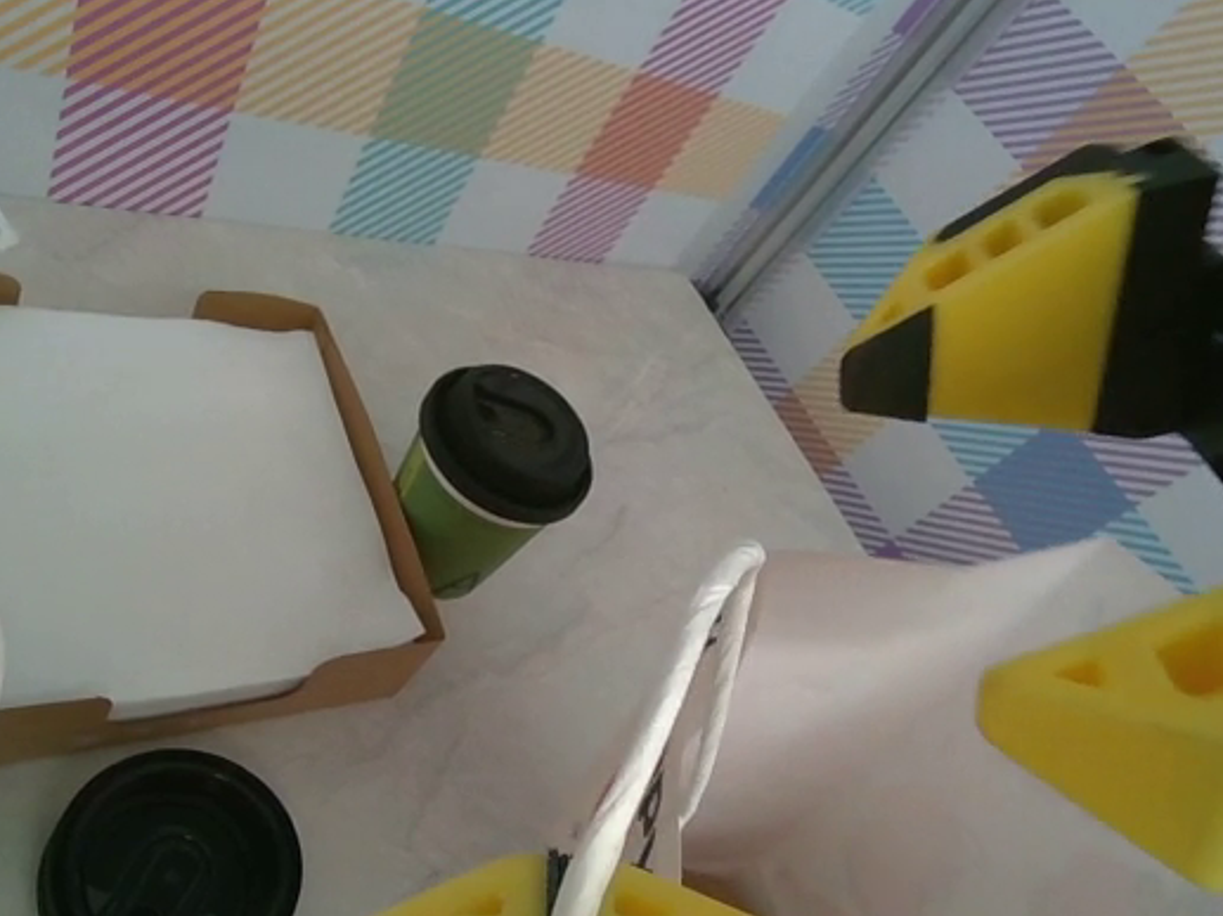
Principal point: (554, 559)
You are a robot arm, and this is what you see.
Question: how far is the cup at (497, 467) from the camera along each axis (x right, y down, z forward)? give three numbers in centimetres.
Answer: (-2.5, -4.0, 41.1)

Question: What is the 3D position of the black lid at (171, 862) relative to the camera, given as x, y, z in centimetres with axes x right, y down, z forward?
Answer: (-14.4, 11.4, 34.7)

